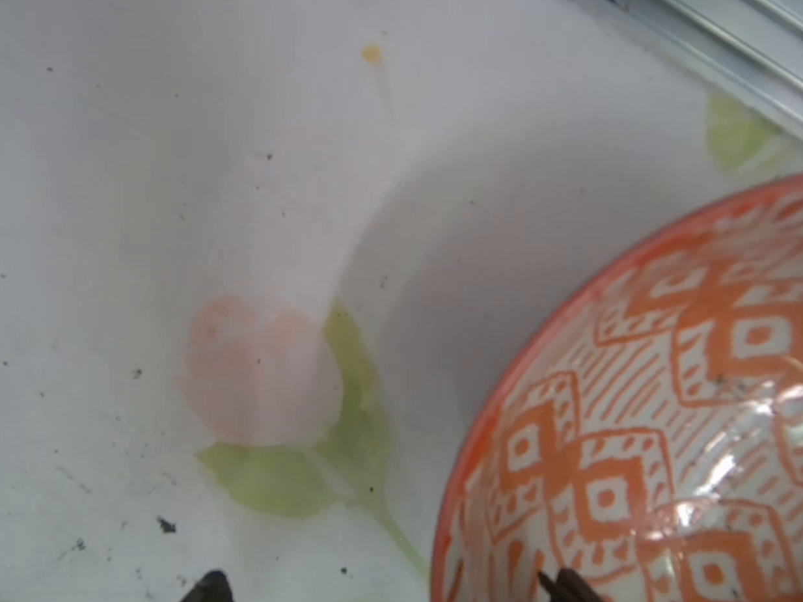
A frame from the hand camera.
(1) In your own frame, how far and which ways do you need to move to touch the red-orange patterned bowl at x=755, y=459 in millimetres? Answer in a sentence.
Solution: Relative to the jaws and in their own frame, the red-orange patterned bowl at x=755, y=459 is 85 mm to the right, 21 mm up and 16 mm forward.
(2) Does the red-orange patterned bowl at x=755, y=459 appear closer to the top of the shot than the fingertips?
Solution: Yes.
